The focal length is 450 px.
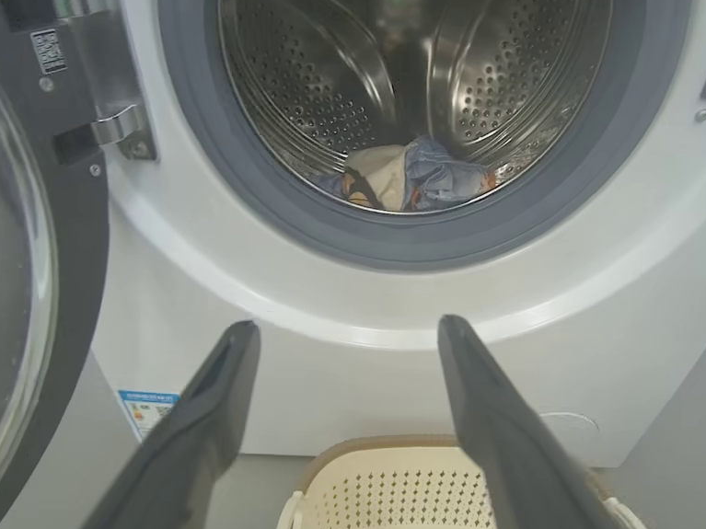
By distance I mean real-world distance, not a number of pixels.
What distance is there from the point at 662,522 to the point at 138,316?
62.9cm

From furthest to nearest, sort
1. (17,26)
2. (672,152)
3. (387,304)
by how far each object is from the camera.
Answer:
(387,304)
(672,152)
(17,26)

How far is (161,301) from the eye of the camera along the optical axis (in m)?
0.404

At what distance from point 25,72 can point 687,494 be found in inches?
30.16

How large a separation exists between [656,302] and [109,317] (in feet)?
1.616

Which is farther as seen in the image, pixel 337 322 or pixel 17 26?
pixel 337 322

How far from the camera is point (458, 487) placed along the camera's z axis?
1.523 ft

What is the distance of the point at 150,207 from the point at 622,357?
44.4 cm

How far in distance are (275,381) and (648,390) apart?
1.259 ft

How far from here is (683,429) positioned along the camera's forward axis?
0.609 m

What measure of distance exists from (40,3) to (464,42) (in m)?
0.513

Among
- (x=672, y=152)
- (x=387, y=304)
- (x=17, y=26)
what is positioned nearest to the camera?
(x=17, y=26)

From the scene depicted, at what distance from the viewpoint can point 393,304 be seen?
41.4 centimetres

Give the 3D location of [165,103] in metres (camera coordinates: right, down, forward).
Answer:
(-0.131, -0.113, 0.320)

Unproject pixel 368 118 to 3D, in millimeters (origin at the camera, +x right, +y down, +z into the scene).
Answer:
(23, -216, 677)

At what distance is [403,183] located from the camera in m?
0.466

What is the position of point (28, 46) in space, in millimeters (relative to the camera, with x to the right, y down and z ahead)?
(-169, -114, 236)

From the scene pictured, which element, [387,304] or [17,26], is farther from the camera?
[387,304]

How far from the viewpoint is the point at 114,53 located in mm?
295

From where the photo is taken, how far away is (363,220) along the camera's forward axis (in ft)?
1.345

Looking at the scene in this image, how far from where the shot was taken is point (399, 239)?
0.393m

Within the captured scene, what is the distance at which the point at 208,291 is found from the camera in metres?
0.395
